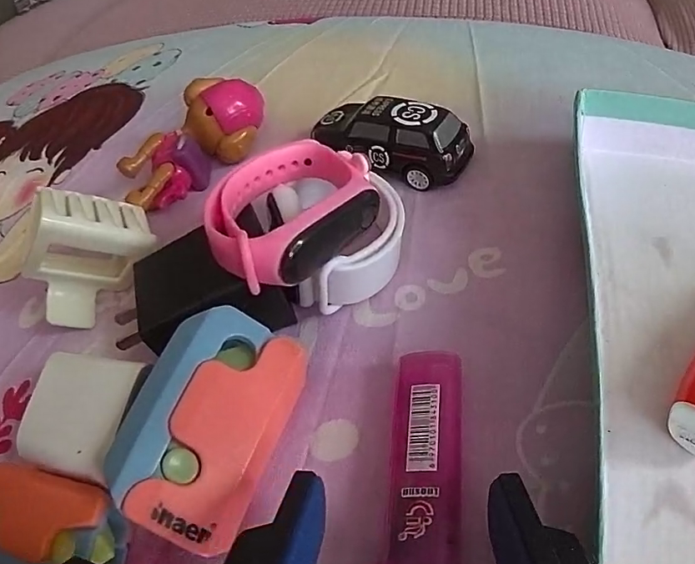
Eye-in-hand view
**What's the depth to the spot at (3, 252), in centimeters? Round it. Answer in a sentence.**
The estimated depth of the spot at (3, 252) from the camera is 25cm.

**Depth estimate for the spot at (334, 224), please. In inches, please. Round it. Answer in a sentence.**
The distance between the lens and the spot at (334, 224) is 6in.

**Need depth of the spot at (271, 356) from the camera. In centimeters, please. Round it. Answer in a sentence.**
The z-distance from the camera to the spot at (271, 356) is 15cm.

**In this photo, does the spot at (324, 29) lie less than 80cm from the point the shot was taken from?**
yes

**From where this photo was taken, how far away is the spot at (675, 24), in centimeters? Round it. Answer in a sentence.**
Measured from the camera, the spot at (675, 24) is 39cm away.

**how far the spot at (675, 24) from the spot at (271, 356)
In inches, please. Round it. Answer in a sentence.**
The distance of the spot at (675, 24) from the spot at (271, 356) is about 20in.

